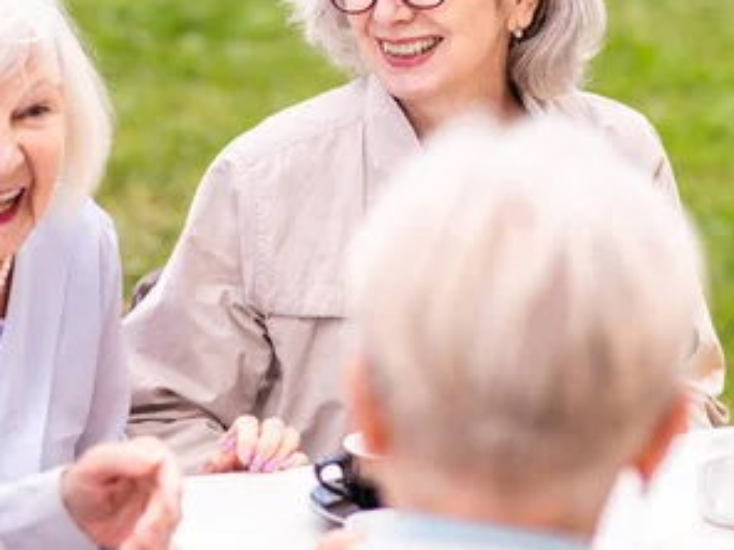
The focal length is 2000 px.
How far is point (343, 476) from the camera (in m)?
2.959
